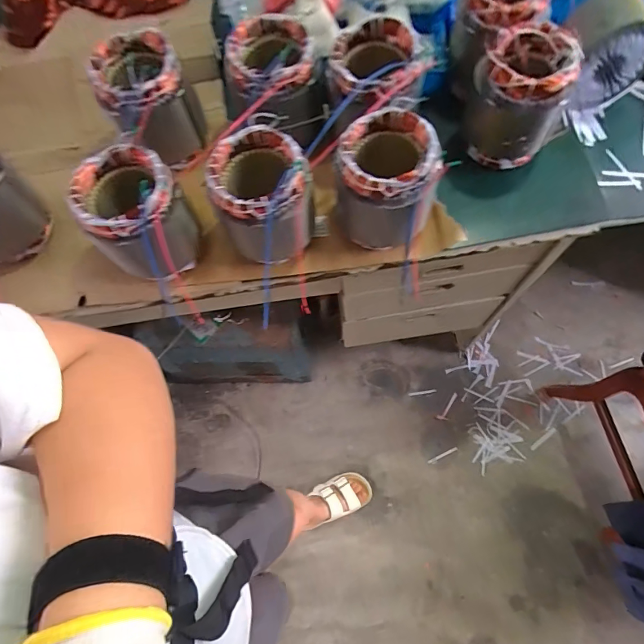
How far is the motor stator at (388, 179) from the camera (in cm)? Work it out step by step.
Opposite edges: (389, 107), (389, 249)
Actual size ≈ 22.3 cm
Apparent size = 249 - 107 = 142 px
Focal length ≈ 390 px
Distance = focal length × actual size / apparent size = 390 × 22.3 / 142 = 61.2 cm
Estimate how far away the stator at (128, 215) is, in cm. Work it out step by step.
Opposite edges: (98, 151), (169, 276)
Actual size ≈ 22.5 cm
Apparent size = √((169 - 98)² + (276 - 151)²) = 144 px
Distance = focal length × actual size / apparent size = 390 × 22.5 / 144 = 60.9 cm
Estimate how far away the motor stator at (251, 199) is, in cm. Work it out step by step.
Opposite edges: (261, 124), (260, 264)
Actual size ≈ 21.8 cm
Apparent size = √((261 - 260)² + (264 - 124)²) = 140 px
Distance = focal length × actual size / apparent size = 390 × 21.8 / 140 = 60.7 cm
